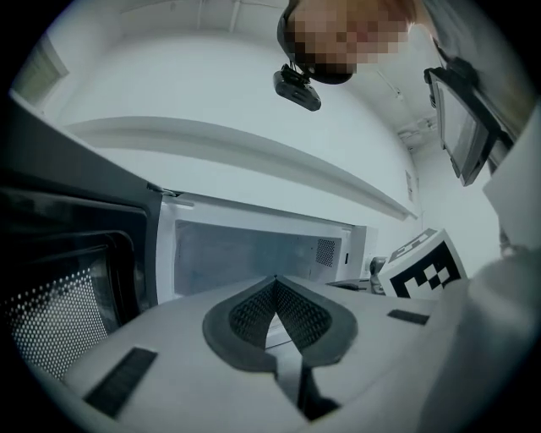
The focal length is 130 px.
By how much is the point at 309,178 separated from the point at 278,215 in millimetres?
760

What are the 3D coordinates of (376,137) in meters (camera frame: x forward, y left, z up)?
(1.041, -1.159, 0.873)

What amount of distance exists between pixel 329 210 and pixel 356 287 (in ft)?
2.659

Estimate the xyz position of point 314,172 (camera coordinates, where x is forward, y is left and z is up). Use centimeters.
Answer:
(84.8, -30.3, 30.4)

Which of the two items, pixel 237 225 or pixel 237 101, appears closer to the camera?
pixel 237 225

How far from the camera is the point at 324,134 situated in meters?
0.740

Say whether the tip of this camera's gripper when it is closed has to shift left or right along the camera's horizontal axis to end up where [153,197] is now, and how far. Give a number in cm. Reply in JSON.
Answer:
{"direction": "left", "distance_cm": 10.2}

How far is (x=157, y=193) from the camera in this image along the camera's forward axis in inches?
3.34

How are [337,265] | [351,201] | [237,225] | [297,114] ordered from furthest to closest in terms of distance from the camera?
[351,201] > [297,114] > [337,265] > [237,225]

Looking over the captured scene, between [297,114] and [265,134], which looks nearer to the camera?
[265,134]

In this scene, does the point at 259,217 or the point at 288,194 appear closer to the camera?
the point at 259,217

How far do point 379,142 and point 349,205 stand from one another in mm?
946

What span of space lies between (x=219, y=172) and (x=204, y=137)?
0.230 metres

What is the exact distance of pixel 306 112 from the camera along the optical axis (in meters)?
0.704

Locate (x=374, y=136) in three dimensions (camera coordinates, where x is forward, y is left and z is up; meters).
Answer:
(1.027, -1.120, 0.866)

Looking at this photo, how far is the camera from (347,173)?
81.2 centimetres

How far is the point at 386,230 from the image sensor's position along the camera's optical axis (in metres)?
1.208

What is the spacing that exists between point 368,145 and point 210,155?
4.433ft

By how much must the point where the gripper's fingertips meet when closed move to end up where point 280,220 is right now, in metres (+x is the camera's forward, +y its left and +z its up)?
(0.054, -0.003, 0.048)

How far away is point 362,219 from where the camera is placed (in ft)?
3.344

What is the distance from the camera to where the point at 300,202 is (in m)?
0.801

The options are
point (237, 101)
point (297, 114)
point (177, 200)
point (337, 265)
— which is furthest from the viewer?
point (297, 114)

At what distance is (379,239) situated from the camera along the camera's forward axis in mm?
1129

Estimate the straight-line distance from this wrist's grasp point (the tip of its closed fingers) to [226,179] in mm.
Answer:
649

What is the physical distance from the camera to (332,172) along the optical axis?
2.776ft

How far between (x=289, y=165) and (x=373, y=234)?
2.214 ft

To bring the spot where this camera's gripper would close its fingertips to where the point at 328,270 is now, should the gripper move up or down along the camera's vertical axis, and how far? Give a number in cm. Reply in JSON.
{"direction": "down", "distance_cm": 5.8}
